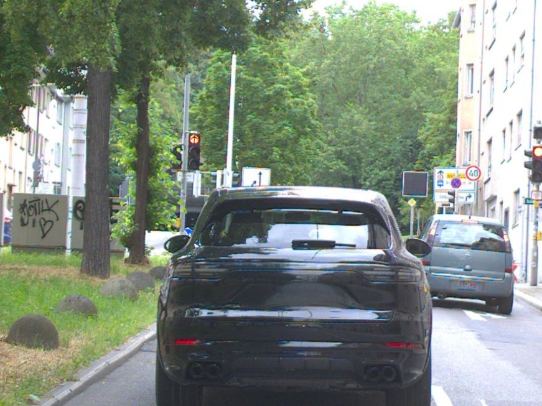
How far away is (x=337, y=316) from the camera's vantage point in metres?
14.3

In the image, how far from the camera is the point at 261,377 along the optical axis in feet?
47.2

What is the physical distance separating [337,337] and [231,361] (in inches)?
29.2

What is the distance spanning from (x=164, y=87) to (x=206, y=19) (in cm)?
243

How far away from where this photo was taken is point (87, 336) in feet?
69.6

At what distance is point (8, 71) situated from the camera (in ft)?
111

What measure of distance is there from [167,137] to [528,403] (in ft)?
80.2

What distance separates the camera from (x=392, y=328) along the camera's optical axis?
14383mm

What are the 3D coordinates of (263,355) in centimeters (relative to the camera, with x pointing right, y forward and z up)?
(-5, 1441, -102)

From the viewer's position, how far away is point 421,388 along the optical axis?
14.7 m

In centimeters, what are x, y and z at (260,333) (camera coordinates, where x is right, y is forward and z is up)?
(-7, 1430, -87)

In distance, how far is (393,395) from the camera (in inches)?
591

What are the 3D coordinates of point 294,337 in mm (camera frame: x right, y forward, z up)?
(158, 14242, -895)

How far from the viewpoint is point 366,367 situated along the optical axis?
562 inches

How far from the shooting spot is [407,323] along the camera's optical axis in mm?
14276

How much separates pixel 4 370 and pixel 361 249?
3237 millimetres
